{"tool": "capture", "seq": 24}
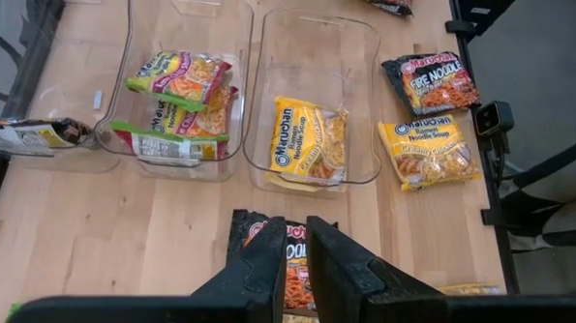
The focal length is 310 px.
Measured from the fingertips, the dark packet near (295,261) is 12.0 inches away.
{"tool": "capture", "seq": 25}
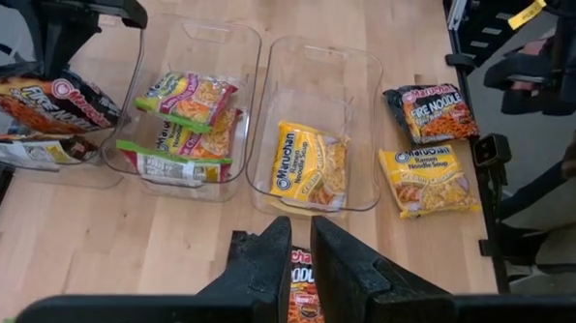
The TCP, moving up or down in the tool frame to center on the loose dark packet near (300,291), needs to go 8.5 inches down.
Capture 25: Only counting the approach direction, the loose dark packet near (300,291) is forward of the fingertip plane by 9.0 inches.
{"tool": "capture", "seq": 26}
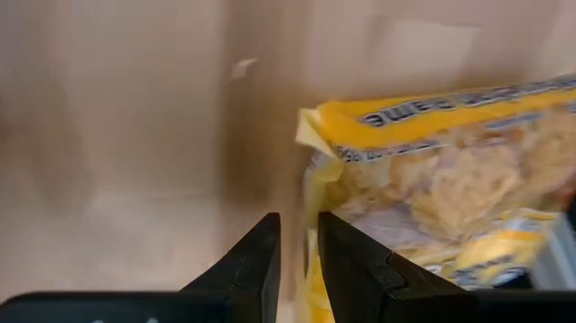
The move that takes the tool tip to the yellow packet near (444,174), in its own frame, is 1.7 inches right, 0.9 inches up and 0.2 inches back.
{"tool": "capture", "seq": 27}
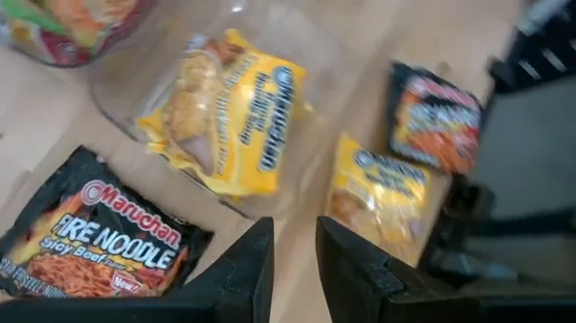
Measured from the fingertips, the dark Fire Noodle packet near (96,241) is 8.8 inches away.
